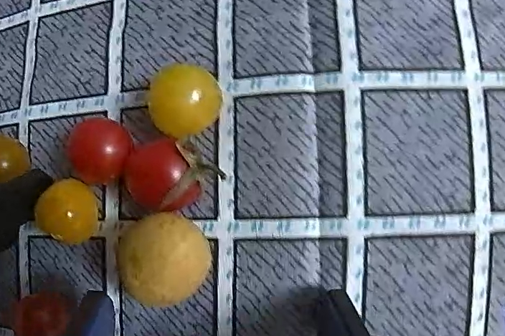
Question: gripper aperture needed for the tan fruit seen at (162,255)?
Answer: Probably around 2.6 centimetres.

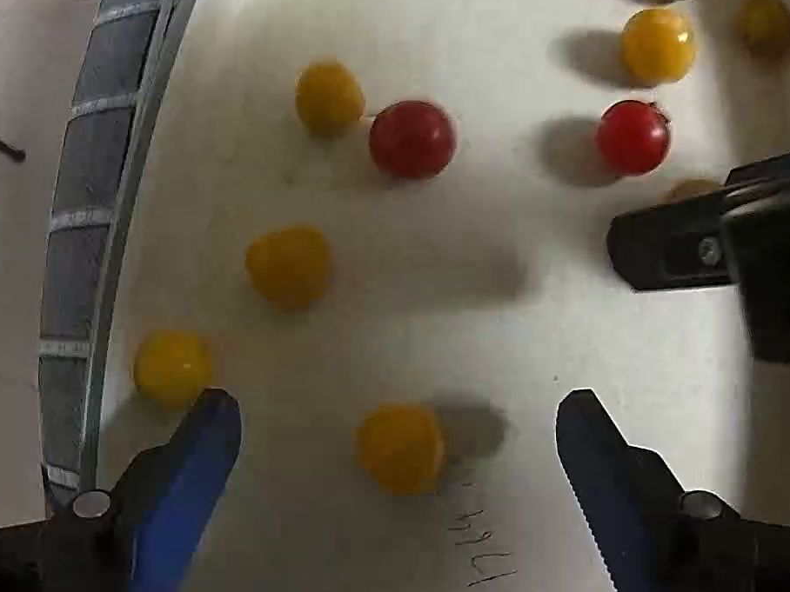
Question: gripper aperture needed for the yellow cherry tomato seen at (399,444)?
Answer: Probably around 2.0 centimetres.

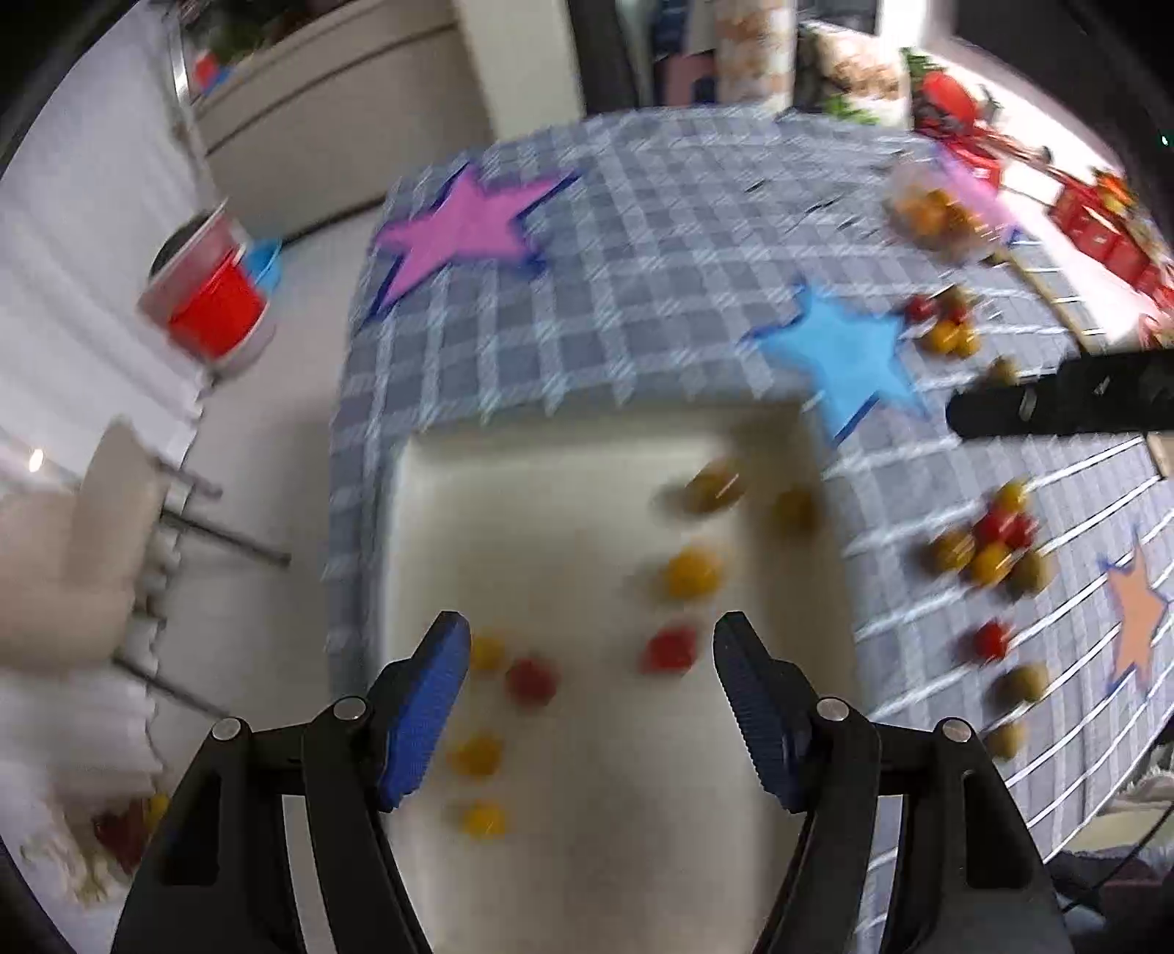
Question: gripper aperture needed for the red tomato seen at (532,680)?
Answer: Probably around 2.2 centimetres.

